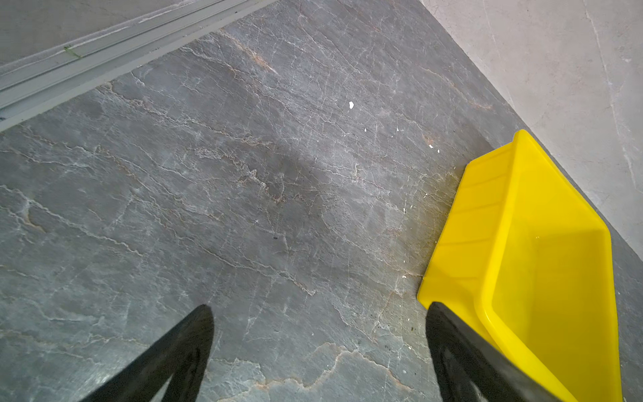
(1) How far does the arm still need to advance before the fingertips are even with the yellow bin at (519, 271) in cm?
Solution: 16.7cm from the fingertips.
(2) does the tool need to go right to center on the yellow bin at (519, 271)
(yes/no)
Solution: yes
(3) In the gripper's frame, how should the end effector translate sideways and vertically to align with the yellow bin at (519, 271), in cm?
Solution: Go 27.6cm to the right and 14.0cm down.
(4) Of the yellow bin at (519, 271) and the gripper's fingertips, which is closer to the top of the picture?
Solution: The yellow bin at (519, 271) is closer to the top edge than the gripper's fingertips.
